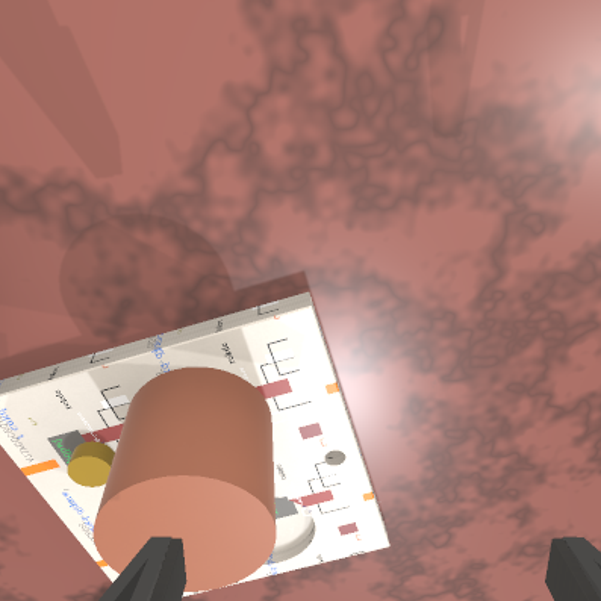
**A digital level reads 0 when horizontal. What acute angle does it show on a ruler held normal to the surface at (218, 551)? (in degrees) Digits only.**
90

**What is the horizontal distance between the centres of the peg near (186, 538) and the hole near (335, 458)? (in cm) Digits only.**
5.1

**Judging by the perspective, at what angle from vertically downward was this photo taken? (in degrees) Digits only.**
30

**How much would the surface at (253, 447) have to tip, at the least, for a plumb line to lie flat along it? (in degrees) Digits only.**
0

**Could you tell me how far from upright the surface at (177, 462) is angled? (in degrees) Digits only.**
0

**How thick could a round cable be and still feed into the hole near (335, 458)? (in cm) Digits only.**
0.8

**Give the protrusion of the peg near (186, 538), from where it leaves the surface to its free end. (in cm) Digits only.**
4.5

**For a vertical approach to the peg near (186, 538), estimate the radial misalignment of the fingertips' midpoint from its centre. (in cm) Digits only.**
4.9

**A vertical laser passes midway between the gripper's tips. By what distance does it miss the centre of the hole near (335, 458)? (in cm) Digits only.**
4.1

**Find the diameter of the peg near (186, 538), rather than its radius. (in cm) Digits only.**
4.9

